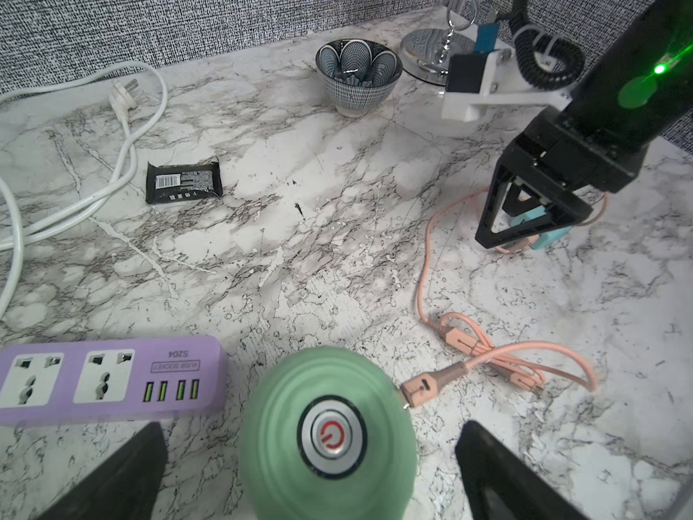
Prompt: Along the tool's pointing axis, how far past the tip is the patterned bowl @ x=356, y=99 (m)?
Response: 0.349 m or so.

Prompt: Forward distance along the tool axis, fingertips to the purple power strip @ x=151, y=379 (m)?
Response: It's 0.085 m.

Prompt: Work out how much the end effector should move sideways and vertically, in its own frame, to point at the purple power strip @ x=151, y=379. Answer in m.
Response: It's 0.105 m left and 0.066 m down.

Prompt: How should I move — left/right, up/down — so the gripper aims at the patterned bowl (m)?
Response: Adjust 0.063 m right and 0.098 m up.

